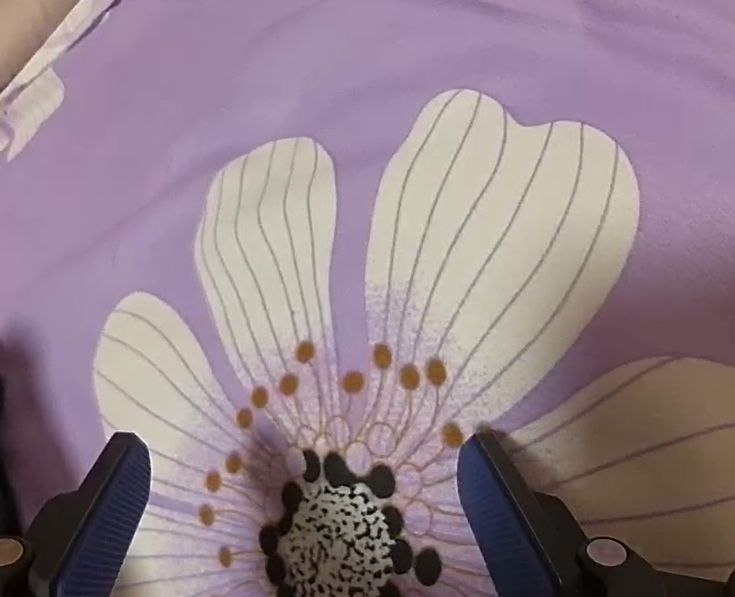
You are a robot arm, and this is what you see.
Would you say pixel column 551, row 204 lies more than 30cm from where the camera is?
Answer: nope
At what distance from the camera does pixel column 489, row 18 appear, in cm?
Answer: About 15.7cm from the camera.
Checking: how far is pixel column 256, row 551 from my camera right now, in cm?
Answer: I'd estimate 13.5cm.
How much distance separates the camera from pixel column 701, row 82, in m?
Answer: It's about 0.114m away.
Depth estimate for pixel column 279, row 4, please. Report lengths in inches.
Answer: The depth is 9.0in.
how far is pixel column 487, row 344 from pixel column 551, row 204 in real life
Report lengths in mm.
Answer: ~36mm
